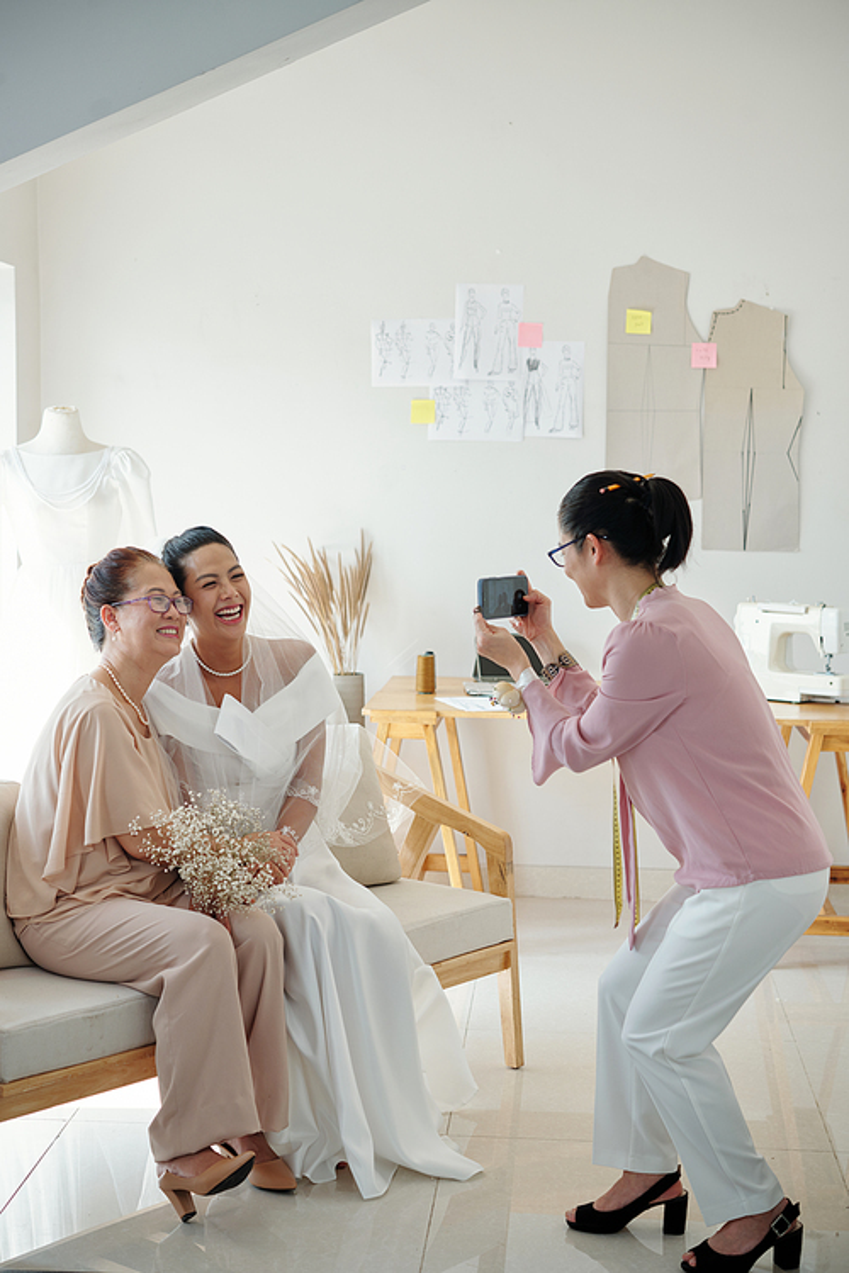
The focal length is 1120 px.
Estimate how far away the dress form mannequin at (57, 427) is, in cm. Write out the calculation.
Edge pixels: (20, 445), (104, 445)
Physical size ≈ 27.5 cm
Size in the image = 104 - 20 = 84 px
Depth = focal length · physical size / size in the image = 1120 · 27.5 / 84 = 366.7 cm
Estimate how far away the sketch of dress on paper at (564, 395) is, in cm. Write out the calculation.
Edge pixels: (568, 343), (566, 436)
Physical size ≈ 36.8 cm
Size in the image = √((568 - 566)² + (436 - 343)²) = 93 px
Depth = focal length · physical size / size in the image = 1120 · 36.8 / 93 = 443.2 cm
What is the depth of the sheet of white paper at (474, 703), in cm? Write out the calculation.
Edge pixels: (436, 698), (504, 708)
Physical size ≈ 24.7 cm
Size in the image = √((504 - 436)² + (708 - 698)²) = 69 px
Depth = focal length · physical size / size in the image = 1120 · 24.7 / 69 = 400.9 cm
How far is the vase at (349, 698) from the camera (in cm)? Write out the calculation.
Edge pixels: (348, 673), (351, 723)
Physical size ≈ 19.2 cm
Size in the image = √((351 - 348)² + (723 - 673)²) = 50 px
Depth = focal length · physical size / size in the image = 1120 · 19.2 / 50 = 430.1 cm
